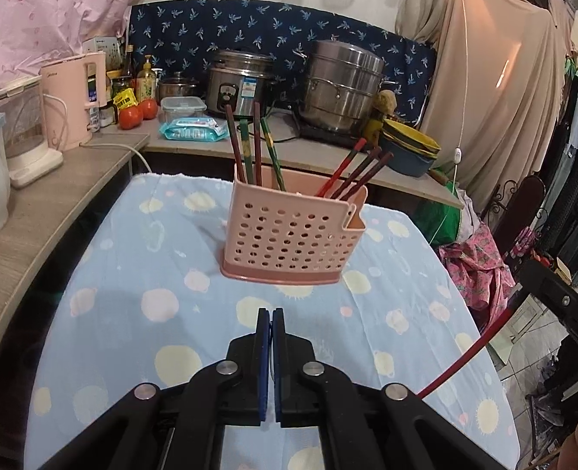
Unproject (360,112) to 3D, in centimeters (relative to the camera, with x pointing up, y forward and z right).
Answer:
(43.4, 84.9, 25.6)

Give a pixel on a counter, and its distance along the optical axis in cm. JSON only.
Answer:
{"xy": [68, 208], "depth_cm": 32.2}

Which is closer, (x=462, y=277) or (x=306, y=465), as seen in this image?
(x=306, y=465)

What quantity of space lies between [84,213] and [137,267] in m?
0.179

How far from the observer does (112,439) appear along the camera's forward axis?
4.1cm

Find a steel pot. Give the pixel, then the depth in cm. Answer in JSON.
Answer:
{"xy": [342, 87], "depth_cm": 76.2}

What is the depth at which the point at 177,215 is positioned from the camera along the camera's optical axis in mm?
429

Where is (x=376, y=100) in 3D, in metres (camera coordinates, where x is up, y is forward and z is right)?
(0.539, 0.930, 0.358)

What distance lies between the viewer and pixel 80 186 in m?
0.374

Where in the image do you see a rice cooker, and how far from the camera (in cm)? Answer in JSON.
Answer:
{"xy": [240, 82], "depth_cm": 79.9}

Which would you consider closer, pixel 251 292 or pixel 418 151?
pixel 251 292

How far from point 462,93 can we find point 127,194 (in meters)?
1.372

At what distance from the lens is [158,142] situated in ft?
2.079

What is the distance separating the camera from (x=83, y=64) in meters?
0.391

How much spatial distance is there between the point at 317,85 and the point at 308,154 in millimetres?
264

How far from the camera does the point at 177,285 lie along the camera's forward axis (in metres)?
0.324

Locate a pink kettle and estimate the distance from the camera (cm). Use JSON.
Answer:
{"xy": [72, 100], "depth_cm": 41.7}

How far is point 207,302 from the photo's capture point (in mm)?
318

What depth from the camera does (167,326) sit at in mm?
276

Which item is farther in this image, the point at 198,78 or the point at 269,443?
the point at 198,78

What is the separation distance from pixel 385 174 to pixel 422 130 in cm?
53.3

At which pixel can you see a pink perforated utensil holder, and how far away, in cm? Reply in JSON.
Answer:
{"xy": [292, 238], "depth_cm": 33.4}
